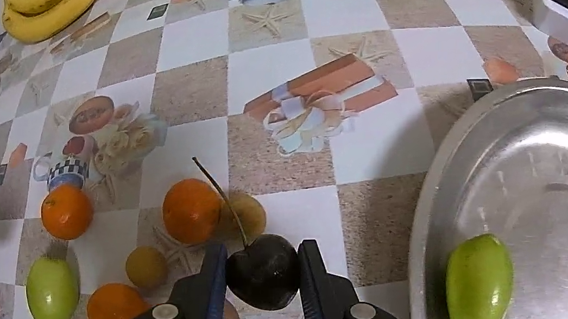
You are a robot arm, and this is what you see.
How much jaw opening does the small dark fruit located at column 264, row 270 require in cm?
About 3 cm.

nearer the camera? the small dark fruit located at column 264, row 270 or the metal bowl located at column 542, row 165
The small dark fruit.

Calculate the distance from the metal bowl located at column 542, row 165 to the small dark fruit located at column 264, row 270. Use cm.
About 19 cm.

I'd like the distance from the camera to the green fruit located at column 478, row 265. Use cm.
About 13 cm.

